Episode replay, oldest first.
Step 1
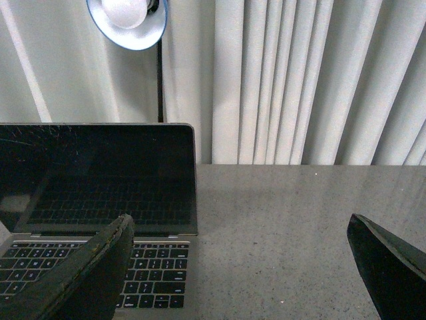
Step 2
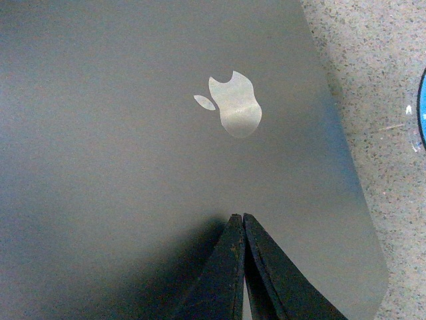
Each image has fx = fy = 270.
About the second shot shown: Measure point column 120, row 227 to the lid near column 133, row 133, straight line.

30mm

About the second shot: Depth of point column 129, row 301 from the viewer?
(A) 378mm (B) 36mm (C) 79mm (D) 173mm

(C)

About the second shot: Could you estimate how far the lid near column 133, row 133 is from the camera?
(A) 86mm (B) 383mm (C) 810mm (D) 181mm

(A)

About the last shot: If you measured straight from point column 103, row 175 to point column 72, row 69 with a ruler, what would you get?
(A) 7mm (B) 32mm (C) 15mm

(B)

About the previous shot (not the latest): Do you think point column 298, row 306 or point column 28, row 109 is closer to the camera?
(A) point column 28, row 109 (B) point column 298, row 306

(B)

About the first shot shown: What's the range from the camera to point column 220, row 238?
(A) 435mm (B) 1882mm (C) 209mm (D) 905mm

(A)

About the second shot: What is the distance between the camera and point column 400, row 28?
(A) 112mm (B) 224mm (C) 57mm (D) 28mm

(B)

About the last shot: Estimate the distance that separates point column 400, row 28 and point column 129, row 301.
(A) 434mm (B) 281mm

(B)

